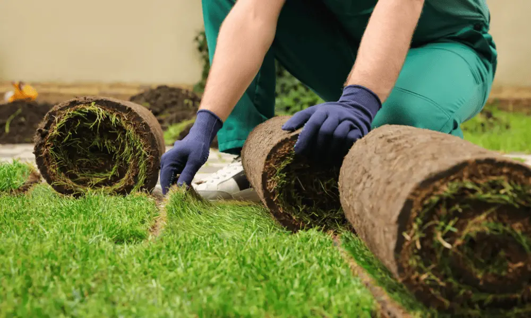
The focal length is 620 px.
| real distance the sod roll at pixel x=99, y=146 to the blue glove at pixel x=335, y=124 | 55cm |
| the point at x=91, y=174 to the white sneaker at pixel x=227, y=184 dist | 29cm |
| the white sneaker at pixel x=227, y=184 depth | 136cm |
